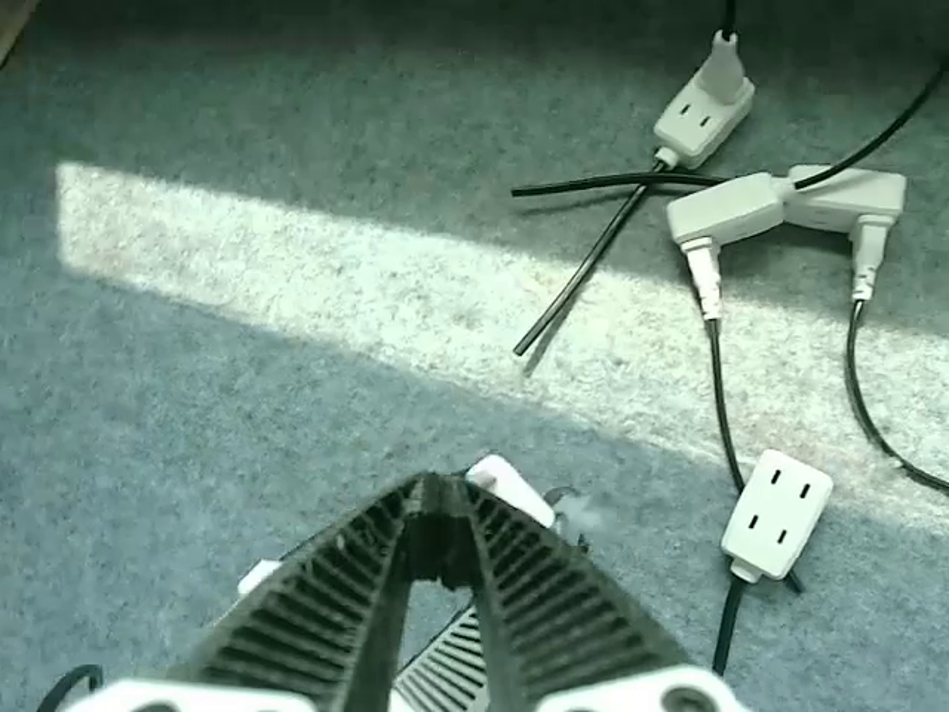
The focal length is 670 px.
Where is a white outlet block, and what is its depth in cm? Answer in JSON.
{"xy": [774, 515], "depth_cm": 28.4}
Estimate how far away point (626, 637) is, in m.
0.09
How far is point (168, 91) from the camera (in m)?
0.41
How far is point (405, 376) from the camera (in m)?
0.34
